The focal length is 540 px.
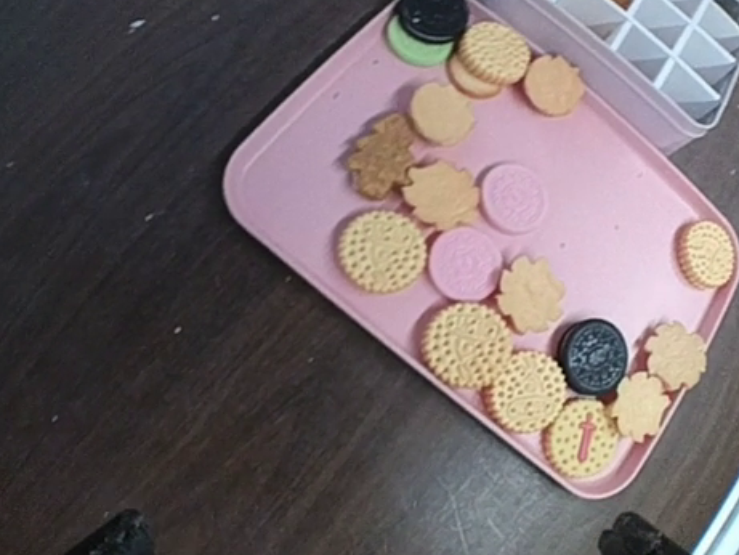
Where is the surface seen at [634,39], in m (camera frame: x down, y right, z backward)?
(-0.158, 0.176, -0.306)

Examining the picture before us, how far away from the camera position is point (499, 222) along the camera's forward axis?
31.1cm

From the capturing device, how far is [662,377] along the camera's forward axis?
296mm

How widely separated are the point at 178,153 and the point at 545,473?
29.1 centimetres

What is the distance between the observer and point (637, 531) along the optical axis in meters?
0.08

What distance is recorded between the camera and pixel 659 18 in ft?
1.04

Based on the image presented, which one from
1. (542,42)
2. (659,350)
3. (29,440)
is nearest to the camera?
(29,440)

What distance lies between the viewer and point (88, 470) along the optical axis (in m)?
0.27

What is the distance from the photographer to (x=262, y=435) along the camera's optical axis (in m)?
0.28

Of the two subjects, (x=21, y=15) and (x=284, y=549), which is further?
(x=21, y=15)

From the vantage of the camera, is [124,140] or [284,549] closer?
[284,549]

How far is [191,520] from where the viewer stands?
0.27 m

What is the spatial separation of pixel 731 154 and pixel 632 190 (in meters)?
0.12

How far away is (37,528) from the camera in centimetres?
25.5

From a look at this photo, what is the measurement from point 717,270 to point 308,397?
28.2 cm

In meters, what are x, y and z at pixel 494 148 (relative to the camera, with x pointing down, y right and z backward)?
(-0.081, 0.078, -0.325)

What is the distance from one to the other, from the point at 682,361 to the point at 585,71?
0.20 meters

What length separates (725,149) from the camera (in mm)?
355

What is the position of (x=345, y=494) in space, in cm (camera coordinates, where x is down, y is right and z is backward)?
(11.9, -1.3, -28.1)

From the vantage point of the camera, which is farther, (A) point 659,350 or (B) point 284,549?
(A) point 659,350

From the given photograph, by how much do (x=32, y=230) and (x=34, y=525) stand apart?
0.18 meters

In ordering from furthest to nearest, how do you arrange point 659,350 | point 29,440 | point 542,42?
1. point 542,42
2. point 659,350
3. point 29,440

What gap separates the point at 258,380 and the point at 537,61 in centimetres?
26.2
